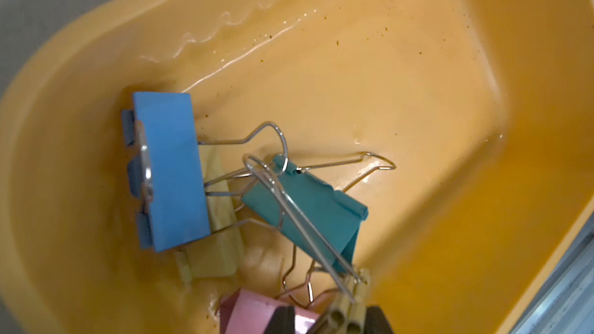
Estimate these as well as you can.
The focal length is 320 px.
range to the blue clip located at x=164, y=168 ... 11.1 cm
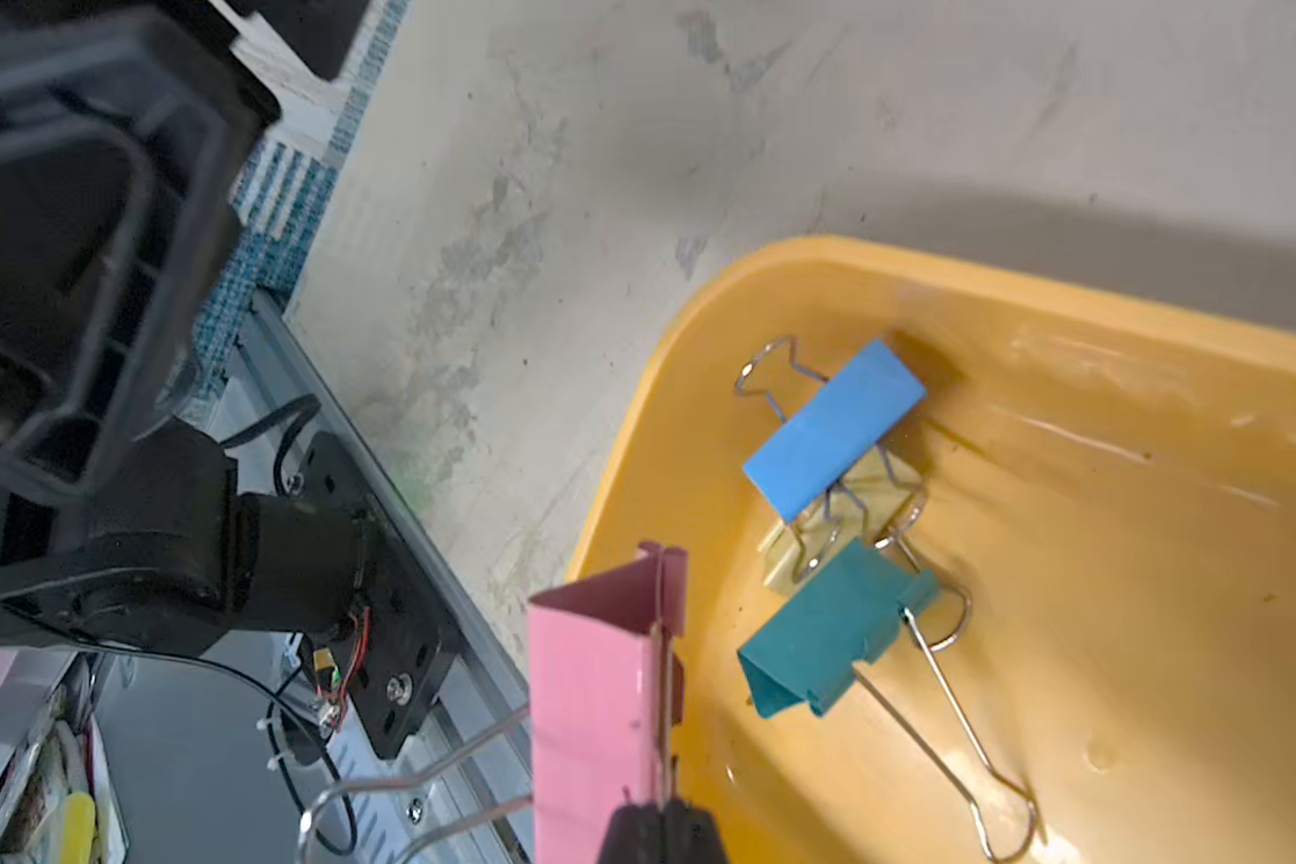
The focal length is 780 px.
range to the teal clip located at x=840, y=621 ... 19.9 cm
